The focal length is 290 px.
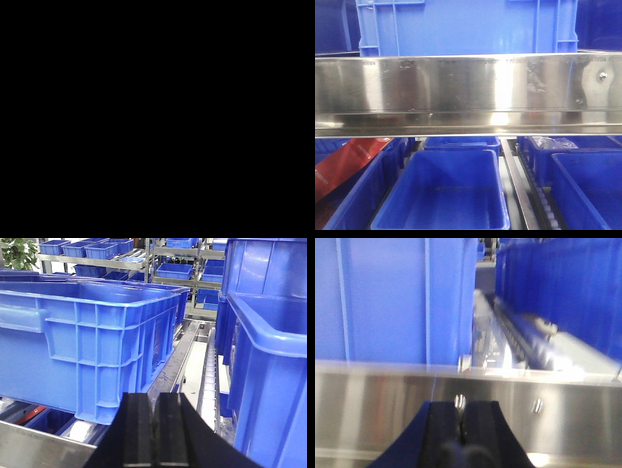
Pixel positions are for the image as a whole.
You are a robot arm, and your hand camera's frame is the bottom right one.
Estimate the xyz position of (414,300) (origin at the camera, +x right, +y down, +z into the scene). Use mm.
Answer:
(-45, -44, 240)

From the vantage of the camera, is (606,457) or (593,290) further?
(593,290)

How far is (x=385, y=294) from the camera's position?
23.9 centimetres

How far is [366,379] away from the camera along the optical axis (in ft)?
0.798

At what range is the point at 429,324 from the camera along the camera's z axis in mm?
246

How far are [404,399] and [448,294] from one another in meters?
0.095

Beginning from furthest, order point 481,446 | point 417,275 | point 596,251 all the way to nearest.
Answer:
point 596,251 → point 417,275 → point 481,446

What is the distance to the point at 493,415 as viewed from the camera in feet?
0.336

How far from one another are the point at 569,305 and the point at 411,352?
307 mm

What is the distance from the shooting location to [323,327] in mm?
249

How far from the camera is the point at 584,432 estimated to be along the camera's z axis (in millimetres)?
247

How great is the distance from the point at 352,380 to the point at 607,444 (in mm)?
213

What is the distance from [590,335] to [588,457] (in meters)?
0.192

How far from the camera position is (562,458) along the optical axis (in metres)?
0.251

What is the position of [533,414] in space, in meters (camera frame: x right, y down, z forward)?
(0.052, 0.050, 0.245)

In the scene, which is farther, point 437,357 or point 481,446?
point 437,357

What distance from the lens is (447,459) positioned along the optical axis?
0.078 m
